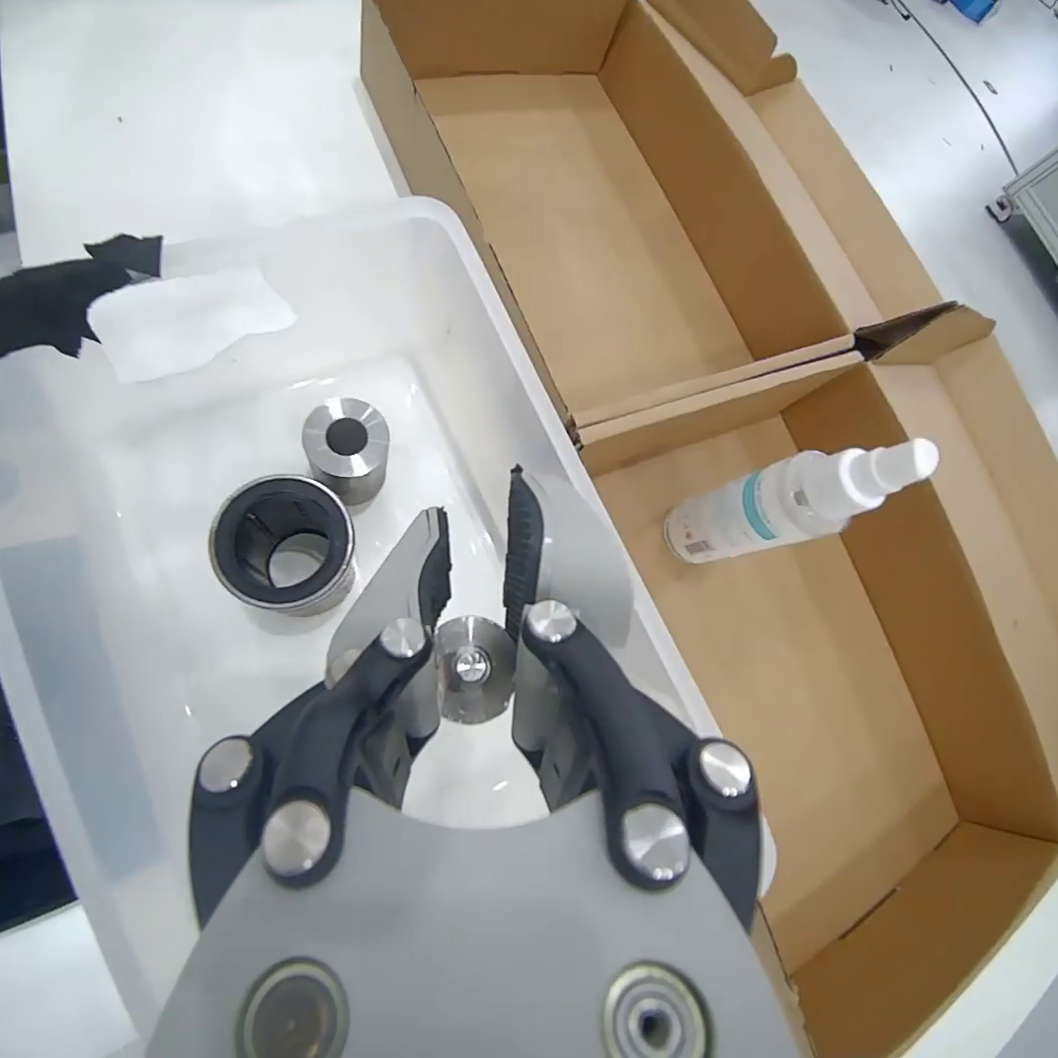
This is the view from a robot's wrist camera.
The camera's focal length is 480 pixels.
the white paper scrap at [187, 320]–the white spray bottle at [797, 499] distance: 27 centimetres.
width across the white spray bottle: 4 centimetres.
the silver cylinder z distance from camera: 22 centimetres.
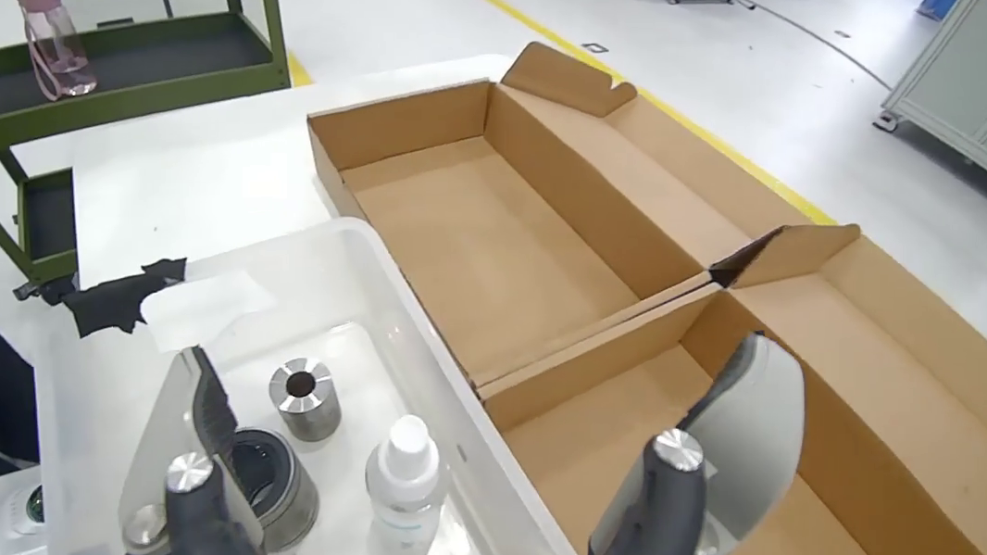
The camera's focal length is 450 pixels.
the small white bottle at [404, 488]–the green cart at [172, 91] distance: 101 centimetres.
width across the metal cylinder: 3 centimetres.
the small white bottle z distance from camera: 18 centimetres.
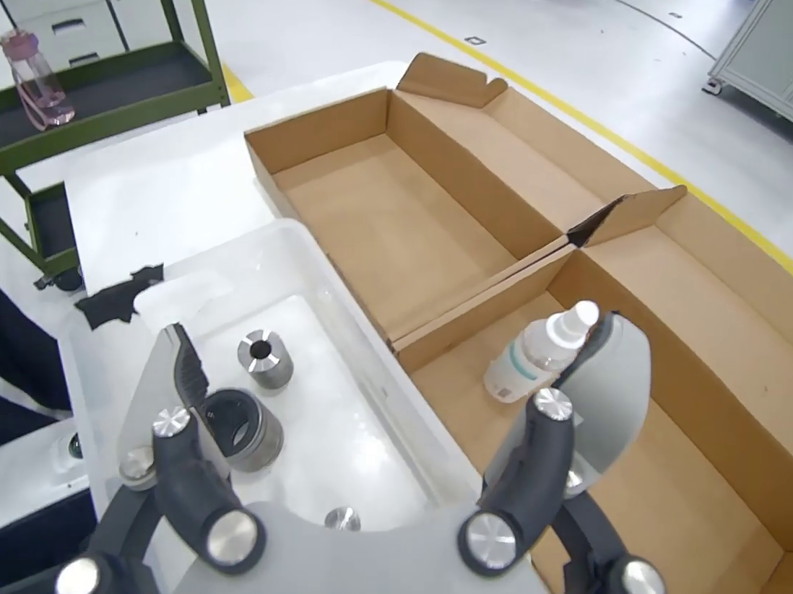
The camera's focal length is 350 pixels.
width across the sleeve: 3 centimetres.
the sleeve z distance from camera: 28 centimetres.
